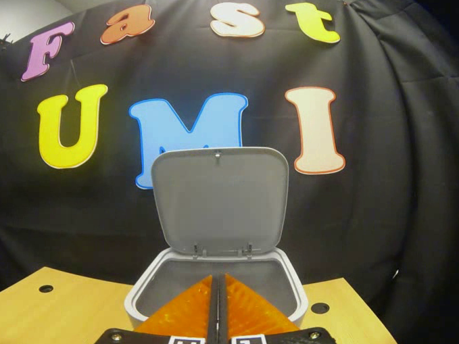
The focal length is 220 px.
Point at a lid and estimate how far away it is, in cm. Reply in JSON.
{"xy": [221, 185], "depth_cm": 32.5}
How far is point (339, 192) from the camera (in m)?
0.594
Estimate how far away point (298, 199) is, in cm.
60.0
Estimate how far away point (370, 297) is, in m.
0.606
